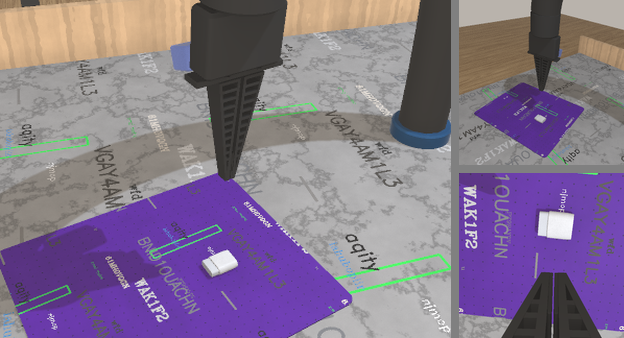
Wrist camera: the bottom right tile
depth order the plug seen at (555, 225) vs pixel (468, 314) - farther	pixel (468, 314)
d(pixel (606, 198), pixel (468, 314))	20.4cm
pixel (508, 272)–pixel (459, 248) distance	5.8cm
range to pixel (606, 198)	21.8cm
